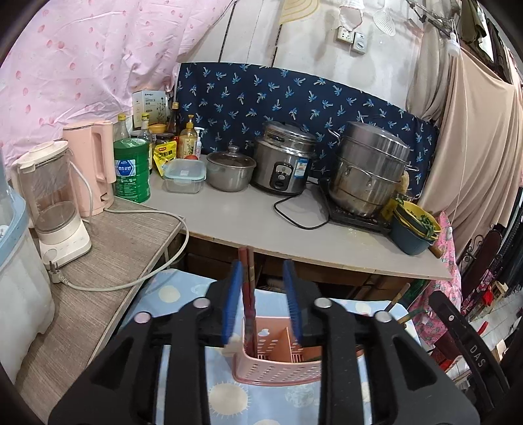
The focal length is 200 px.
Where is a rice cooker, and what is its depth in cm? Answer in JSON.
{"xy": [284, 152], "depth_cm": 69.5}
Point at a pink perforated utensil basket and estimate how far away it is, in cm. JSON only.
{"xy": [280, 365], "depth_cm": 17.9}
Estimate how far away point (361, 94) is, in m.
0.767
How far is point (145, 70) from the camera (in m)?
0.576
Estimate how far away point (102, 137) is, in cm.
32.3
